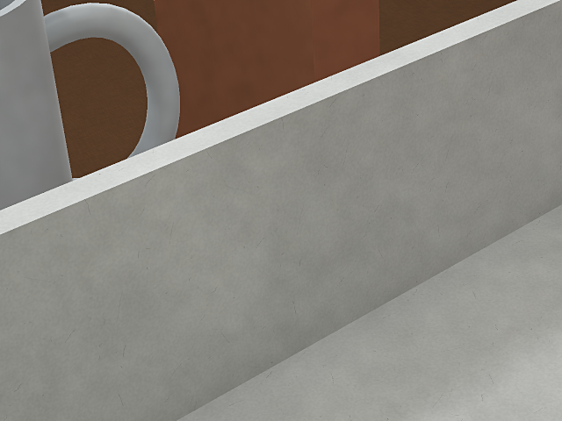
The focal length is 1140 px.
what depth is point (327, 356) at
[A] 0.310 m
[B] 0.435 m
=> [A] 0.310 m
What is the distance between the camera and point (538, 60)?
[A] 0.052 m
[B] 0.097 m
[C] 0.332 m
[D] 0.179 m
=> [C] 0.332 m
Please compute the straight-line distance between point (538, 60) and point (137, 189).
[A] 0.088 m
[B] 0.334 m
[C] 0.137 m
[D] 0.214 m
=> [C] 0.137 m
